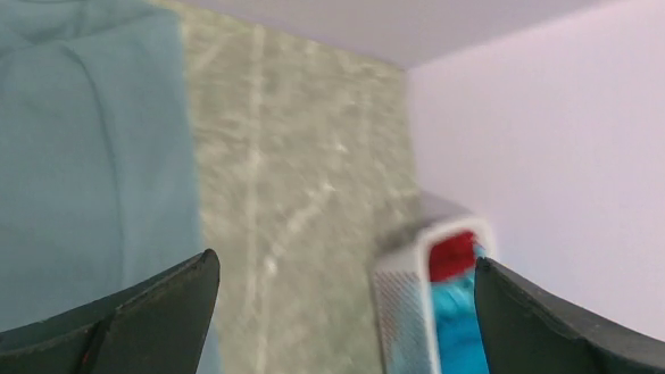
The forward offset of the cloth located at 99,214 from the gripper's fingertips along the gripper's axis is 0.132 m.
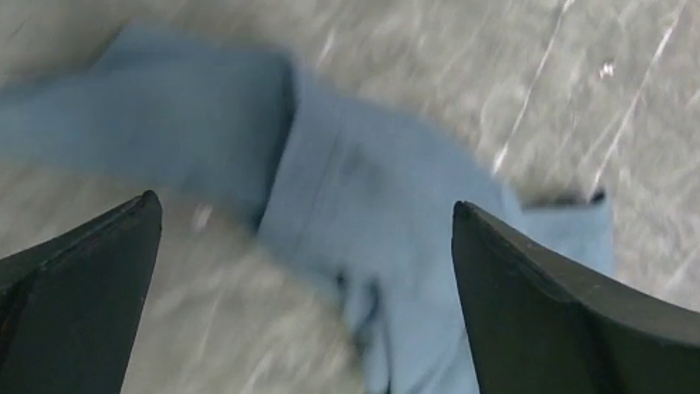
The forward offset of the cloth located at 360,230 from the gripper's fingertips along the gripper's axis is 0.042 m.
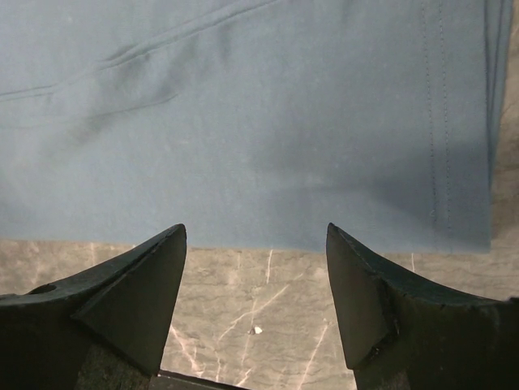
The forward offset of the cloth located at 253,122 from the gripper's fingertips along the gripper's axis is 0.068 m.
